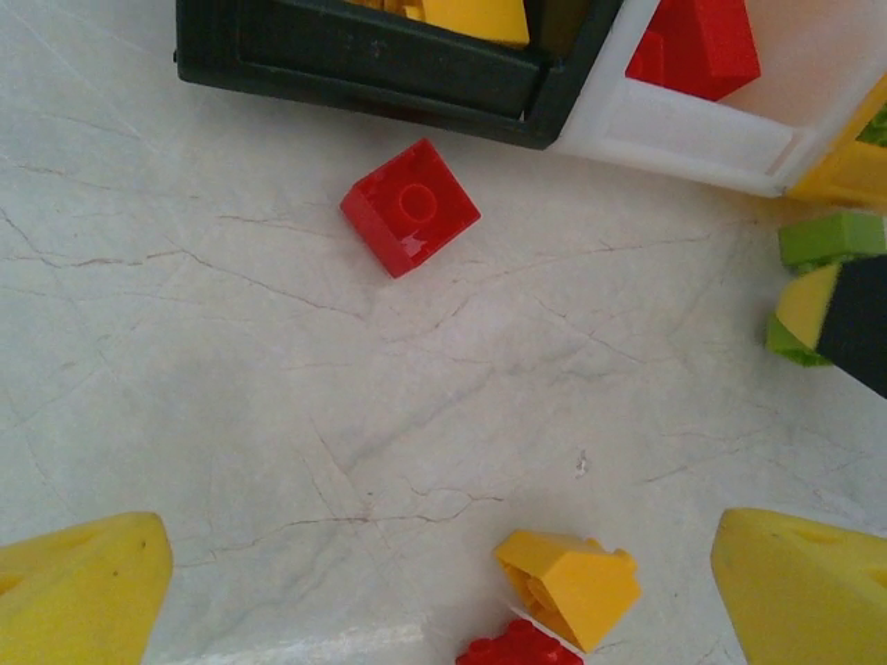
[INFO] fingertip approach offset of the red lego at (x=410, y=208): 10.7 cm.
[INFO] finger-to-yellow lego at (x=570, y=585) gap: 10.0 cm.
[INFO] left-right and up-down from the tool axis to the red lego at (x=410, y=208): 0.8 cm left, then 3.2 cm up.
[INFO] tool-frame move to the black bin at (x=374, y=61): 1.8 cm left, then 7.5 cm up, then 10.5 cm forward.
